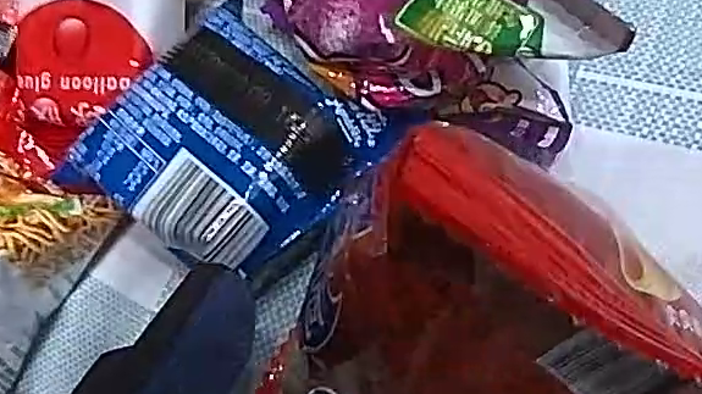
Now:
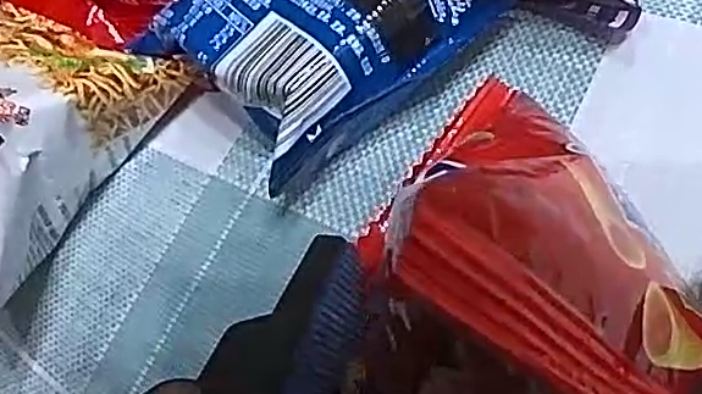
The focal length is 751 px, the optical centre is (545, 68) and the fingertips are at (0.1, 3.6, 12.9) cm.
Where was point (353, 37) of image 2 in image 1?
[264, 177]
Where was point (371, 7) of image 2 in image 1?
[280, 143]
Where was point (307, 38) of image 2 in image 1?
[218, 181]
